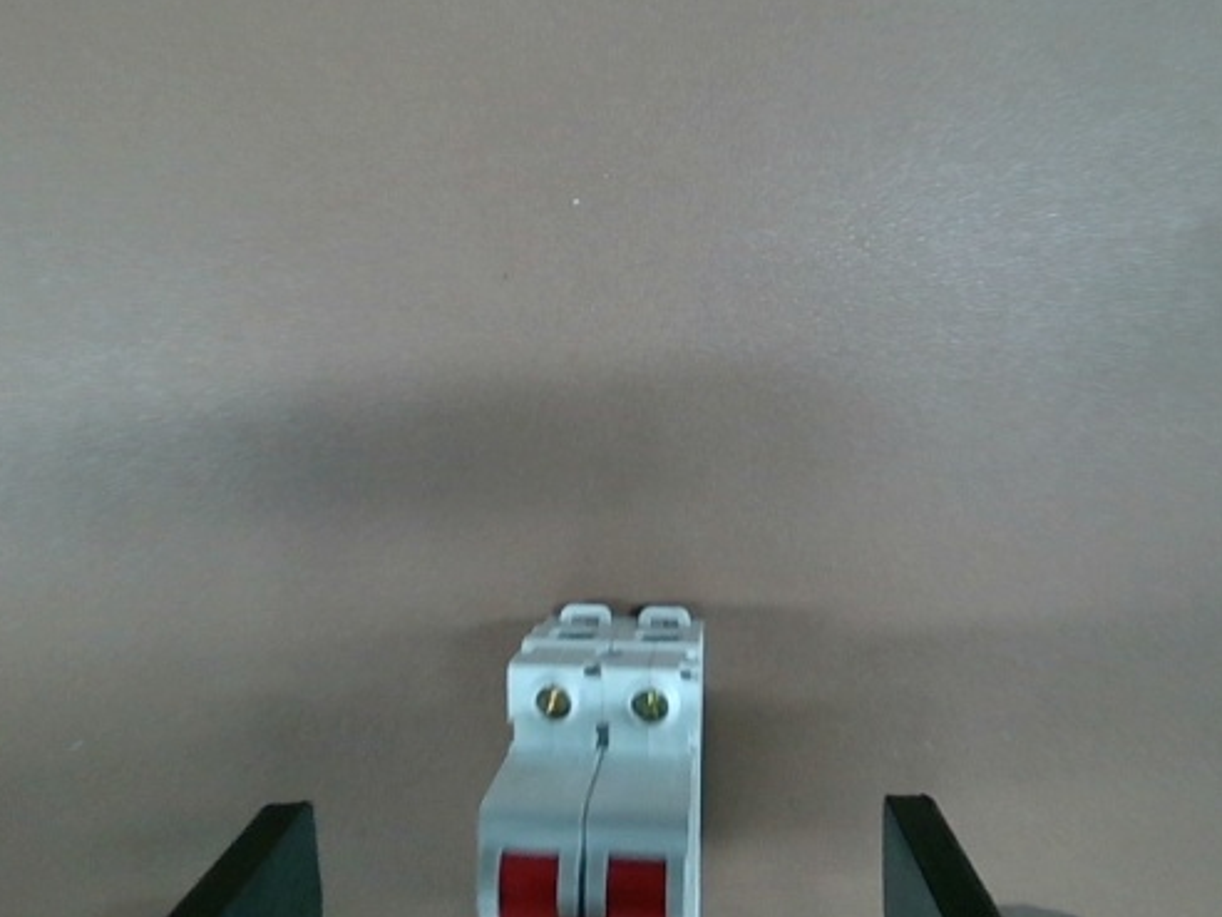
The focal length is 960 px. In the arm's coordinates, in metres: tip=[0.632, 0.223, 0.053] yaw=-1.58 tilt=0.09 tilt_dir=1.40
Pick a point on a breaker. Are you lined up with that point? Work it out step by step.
Breaker: pixel (589, 823)
Spot straight below the gripper: (601, 816)
Gap right in the picture ≈ -0.001 m
Gap up in the picture ≈ 0.001 m
Picture right, in the arm's axes = (cos(yaw), sin(yaw)) = (cos(-1.58), sin(-1.58)) = (-0.009, -1.000)
Picture up, in the arm's axes = (-sin(yaw), cos(yaw)) = (1.000, -0.009)
Move = gap right * picture right + gap up * picture up = -0.001 * (-0.009, -1.000) + 0.001 * (1.000, -0.009) = (0.001, 0.001) m
New position = tip + move = (0.632, 0.223) + (0.001, 0.001) = (0.633, 0.224) m
Distance to move = sqrt(0.001^2 + 0.001^2) = 0.001 m
Lined up (within 0.02 m)? 0.001 < 0.02, so yes
